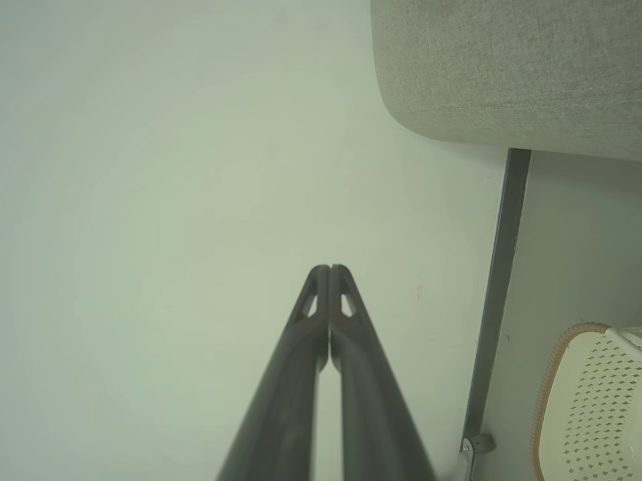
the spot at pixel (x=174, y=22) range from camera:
47.4 cm.
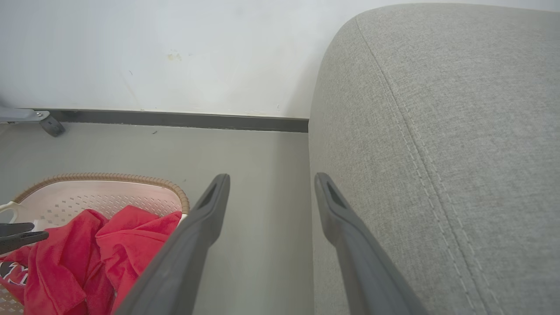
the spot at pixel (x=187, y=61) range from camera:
48.0 cm.
